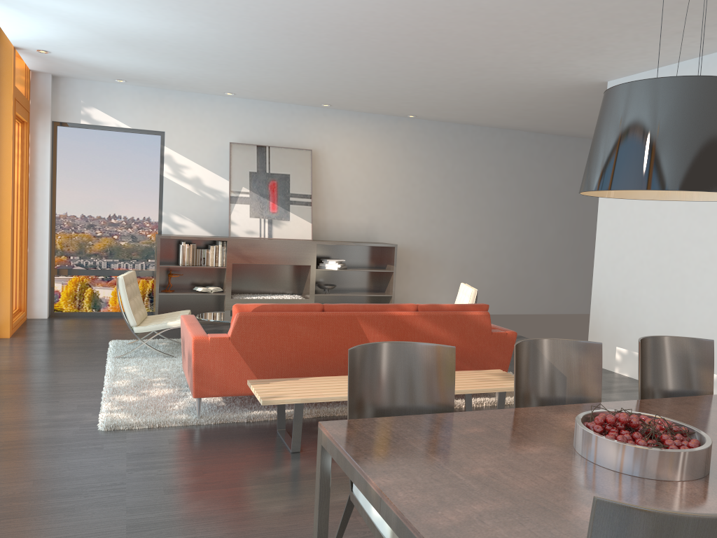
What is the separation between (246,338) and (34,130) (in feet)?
17.7

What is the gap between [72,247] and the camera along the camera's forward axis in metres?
8.36

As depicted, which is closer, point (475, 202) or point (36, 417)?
point (36, 417)

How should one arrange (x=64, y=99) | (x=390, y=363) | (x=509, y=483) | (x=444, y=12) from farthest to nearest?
1. (x=64, y=99)
2. (x=444, y=12)
3. (x=390, y=363)
4. (x=509, y=483)

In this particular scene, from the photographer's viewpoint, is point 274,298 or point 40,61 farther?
point 274,298

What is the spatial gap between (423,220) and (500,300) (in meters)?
2.04

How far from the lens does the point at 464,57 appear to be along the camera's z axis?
616 cm

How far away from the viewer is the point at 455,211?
10.2 metres

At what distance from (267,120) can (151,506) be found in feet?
22.4

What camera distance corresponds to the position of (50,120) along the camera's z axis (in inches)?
313

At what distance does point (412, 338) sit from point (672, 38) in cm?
338

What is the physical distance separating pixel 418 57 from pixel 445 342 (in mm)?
3024

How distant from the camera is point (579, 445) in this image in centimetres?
212

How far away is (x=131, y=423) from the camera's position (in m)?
4.19

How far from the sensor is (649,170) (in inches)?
73.4

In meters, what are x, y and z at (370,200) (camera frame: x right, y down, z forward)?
(0.18, -0.98, 9.71)

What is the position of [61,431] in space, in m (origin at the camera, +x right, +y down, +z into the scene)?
(-1.94, 1.10, 4.06)

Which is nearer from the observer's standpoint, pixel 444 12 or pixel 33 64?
pixel 444 12

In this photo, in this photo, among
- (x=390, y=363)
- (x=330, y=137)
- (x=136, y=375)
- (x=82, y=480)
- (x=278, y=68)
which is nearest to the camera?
(x=390, y=363)

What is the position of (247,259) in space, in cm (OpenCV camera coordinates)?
(-151, -5, 843)

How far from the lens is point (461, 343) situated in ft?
16.2

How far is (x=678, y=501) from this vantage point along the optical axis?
1781 millimetres

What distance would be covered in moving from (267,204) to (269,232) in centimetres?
41
